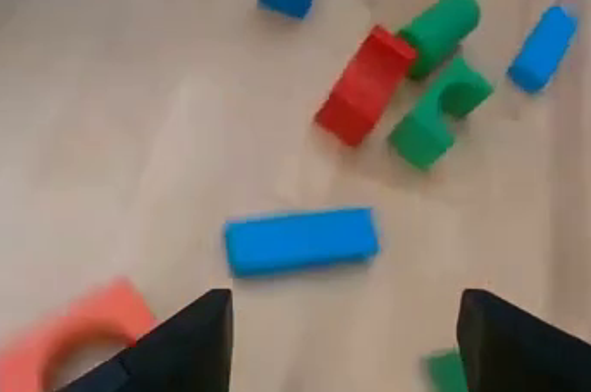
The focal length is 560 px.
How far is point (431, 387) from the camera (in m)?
0.279
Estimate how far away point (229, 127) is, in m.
0.298
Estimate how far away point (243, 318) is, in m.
0.264
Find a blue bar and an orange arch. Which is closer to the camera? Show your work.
Blue bar: pixel (302, 239), depth: about 27.0 cm
Orange arch: pixel (76, 344), depth: about 22.3 cm
Depths: 22.3 < 27.0
Closer: orange arch
